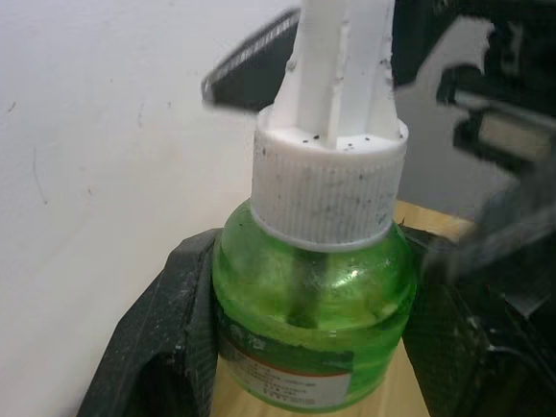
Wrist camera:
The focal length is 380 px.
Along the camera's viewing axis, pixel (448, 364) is 6.4 cm out.
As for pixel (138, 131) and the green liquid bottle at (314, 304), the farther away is pixel (138, 131).
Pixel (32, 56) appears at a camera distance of 21.3 cm.
